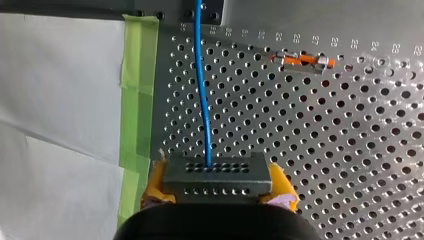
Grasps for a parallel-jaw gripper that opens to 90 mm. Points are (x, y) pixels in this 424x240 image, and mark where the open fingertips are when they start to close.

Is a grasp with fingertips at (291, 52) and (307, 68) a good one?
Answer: No

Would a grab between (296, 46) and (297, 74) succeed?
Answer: Yes

